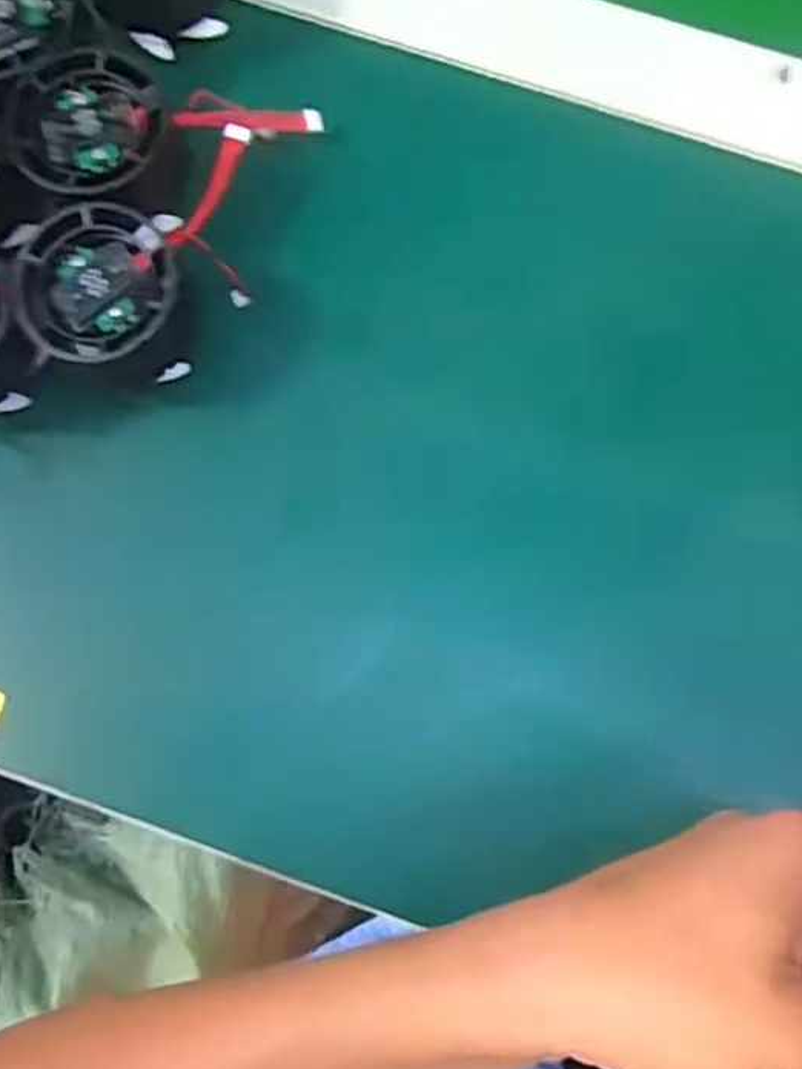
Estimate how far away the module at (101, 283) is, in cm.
32.2
